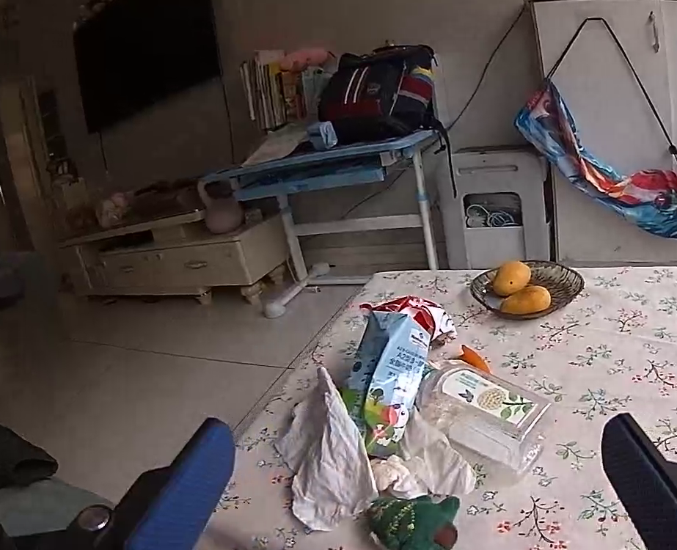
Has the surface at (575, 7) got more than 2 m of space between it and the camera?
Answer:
Nope.
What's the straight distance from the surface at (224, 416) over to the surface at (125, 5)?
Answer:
2.19 m.
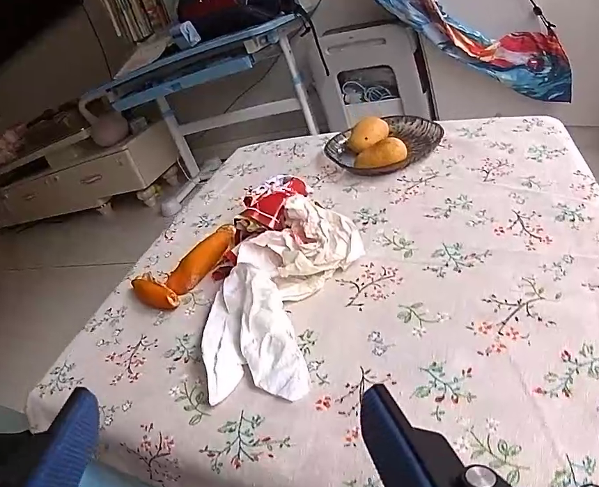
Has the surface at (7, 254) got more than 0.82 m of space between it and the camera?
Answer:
Yep.
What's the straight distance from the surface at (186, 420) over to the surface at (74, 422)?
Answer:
0.19 m.
